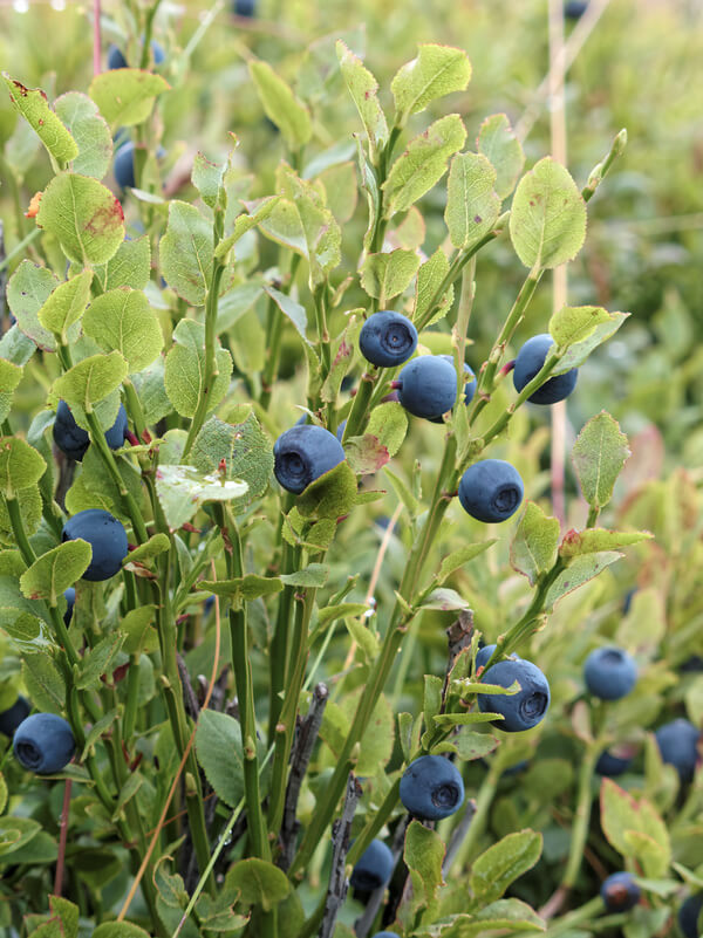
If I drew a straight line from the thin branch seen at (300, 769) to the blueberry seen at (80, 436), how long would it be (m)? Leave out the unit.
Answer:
0.048
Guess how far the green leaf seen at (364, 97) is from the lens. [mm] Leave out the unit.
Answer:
154
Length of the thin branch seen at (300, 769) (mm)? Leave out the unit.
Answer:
22
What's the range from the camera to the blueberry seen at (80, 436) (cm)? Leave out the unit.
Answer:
15.7
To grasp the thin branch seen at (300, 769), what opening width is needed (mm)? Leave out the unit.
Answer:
2
